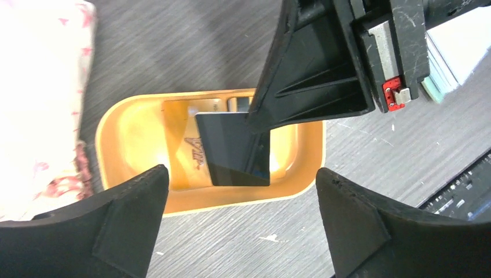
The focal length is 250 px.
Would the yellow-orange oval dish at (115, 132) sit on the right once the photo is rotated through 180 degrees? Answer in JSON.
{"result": "yes"}
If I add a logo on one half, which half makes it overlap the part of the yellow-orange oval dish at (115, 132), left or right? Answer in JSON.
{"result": "left"}
